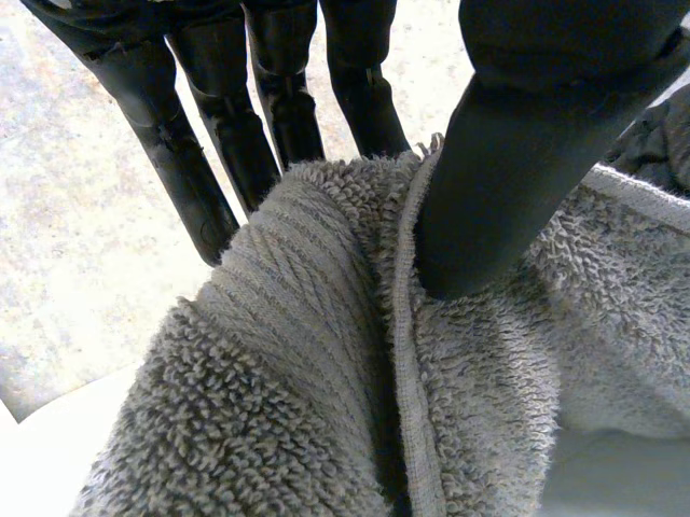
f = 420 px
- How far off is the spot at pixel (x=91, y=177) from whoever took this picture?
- 61.2 cm
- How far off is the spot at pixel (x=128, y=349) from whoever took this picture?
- 67.1 cm
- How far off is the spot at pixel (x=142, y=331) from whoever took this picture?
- 67.2 cm
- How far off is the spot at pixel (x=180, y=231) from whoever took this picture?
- 66.4 cm
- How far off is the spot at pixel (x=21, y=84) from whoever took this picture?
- 56.6 cm
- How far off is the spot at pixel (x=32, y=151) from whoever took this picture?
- 58.4 cm
